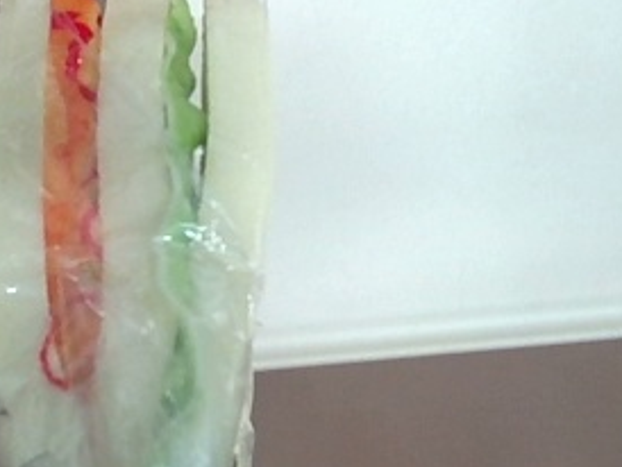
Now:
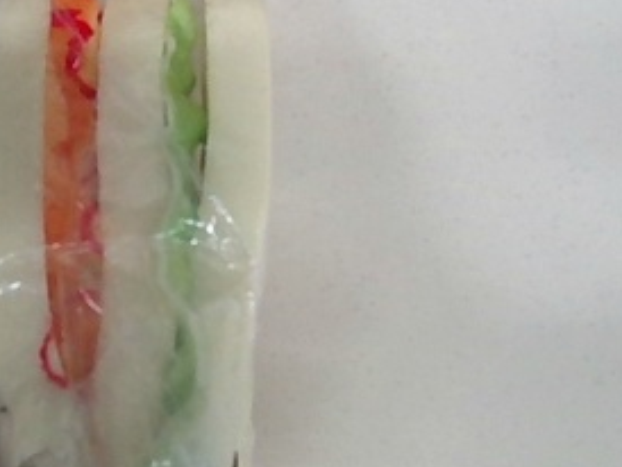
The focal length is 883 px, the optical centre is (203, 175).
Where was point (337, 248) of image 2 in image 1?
[340, 63]
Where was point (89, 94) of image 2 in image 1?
moved
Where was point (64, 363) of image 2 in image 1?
moved
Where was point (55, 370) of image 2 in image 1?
moved
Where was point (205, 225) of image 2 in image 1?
moved
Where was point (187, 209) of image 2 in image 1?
moved
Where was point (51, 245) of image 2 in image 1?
moved
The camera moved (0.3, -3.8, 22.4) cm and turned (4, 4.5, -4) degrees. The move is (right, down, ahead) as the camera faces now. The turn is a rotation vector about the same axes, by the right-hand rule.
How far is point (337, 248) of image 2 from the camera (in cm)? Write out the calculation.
Same point in image 1: (340, 63)
Lens distortion: small
Corrected for the turn = (340, 63) rotated by (-4, -4.5, 4) degrees = (274, 133)
Shift in y = 133 - 248 = -115 px
Pixels from centre = 133 - 175 = -42 px
Depth = (focal length * move down - pixels from centre * move ahead) / shift = (883 * (-3.8) - (-42) * 22.4) / (-115) = (-3355.4 - (-940.8)) / (-115) = -2414.6 / (-115) = 21.0 cm
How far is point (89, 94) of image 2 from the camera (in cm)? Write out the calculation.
Same point in image 1: it moved, so can't triangulate
Depth by eye ≈ 16.1 cm
